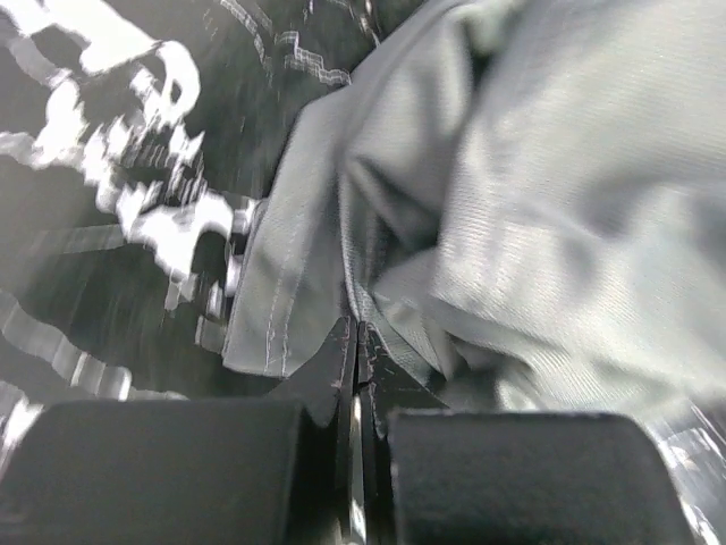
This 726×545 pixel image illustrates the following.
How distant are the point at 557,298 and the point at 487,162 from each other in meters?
0.046

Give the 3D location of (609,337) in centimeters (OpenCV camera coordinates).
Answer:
(7.6, 1.9, 13.6)

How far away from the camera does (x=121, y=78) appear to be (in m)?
0.146

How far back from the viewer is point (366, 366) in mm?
103

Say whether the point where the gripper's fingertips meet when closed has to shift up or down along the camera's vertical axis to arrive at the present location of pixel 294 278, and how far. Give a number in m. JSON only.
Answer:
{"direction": "up", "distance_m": 0.019}

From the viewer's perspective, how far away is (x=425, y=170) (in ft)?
0.474

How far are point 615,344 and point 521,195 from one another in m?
0.056

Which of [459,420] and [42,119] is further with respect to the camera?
[42,119]

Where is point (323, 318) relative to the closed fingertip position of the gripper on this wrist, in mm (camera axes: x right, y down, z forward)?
(-14, -3, 22)

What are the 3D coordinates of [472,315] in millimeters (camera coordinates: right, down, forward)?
(34, 12, 140)

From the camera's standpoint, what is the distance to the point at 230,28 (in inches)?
5.91

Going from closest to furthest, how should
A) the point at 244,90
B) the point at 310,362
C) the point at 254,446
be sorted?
1. the point at 254,446
2. the point at 310,362
3. the point at 244,90

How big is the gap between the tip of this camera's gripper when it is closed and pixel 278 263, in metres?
0.042

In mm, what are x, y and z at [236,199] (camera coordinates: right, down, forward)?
(-47, -28, 161)

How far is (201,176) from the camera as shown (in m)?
0.157

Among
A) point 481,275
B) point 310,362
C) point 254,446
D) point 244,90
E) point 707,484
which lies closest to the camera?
point 254,446

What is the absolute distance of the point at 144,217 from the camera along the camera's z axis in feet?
0.512

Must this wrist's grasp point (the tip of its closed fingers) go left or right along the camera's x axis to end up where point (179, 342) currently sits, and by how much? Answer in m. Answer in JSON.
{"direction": "left", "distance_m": 0.068}

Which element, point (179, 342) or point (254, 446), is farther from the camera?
point (179, 342)

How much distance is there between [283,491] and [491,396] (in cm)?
13.0

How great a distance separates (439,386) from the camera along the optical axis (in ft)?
0.545

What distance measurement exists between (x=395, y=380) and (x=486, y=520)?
0.210 feet

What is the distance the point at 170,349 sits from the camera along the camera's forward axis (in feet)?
0.548

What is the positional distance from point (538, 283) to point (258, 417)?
4.58 inches

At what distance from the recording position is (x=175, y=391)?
171 mm

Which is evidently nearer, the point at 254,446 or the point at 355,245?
the point at 254,446

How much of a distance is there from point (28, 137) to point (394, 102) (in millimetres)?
121
